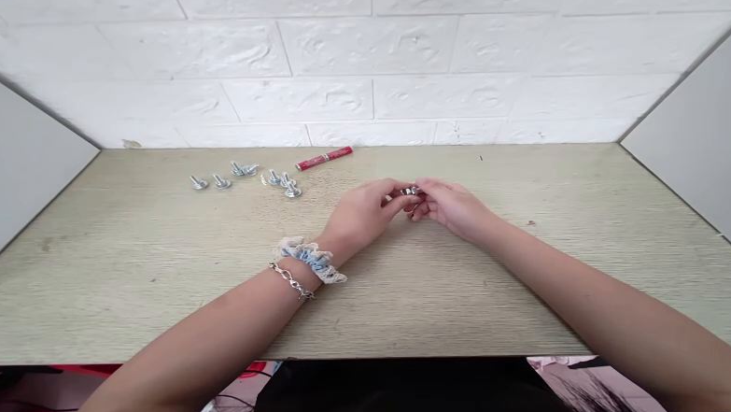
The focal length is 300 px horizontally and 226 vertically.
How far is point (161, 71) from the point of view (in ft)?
1.35

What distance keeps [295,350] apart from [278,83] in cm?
42.0

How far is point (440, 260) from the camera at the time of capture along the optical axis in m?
0.32

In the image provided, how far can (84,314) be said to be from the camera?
29.5 centimetres

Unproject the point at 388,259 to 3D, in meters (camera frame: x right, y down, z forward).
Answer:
(0.026, 0.081, 0.323)

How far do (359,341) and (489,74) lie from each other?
44.6 centimetres

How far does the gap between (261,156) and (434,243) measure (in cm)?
33.6

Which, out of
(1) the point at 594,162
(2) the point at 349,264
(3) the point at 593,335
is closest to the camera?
(3) the point at 593,335

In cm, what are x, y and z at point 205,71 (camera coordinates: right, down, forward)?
(-20.3, -22.0, 41.1)

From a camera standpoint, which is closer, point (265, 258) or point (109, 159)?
point (265, 258)

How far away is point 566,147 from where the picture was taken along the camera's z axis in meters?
0.51

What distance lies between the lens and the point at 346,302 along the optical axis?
28.6 cm

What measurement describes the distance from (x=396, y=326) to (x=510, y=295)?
0.12 metres

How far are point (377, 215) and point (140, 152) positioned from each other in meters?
0.46

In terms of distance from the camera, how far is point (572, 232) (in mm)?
351

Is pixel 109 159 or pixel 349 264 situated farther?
pixel 109 159

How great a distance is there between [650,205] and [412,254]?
33.6 centimetres

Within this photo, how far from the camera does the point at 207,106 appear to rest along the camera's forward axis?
456 mm

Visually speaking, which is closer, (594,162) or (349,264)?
(349,264)

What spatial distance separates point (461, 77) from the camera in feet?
1.35

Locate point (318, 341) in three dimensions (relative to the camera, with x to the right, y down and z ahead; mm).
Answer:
(-43, 163, 255)

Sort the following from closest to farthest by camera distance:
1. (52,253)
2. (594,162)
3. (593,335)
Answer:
(593,335) < (52,253) < (594,162)

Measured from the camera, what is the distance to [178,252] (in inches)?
13.72
